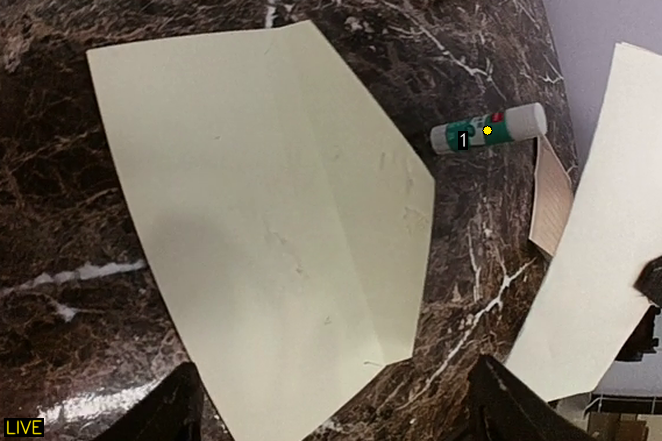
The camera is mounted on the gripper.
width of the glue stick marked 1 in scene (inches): 0.8
